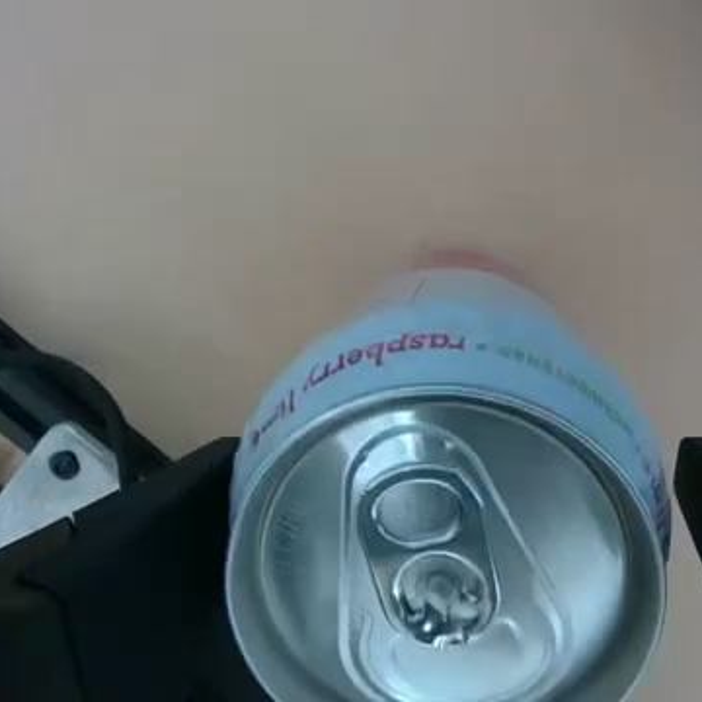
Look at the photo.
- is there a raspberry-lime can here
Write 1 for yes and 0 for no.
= 1
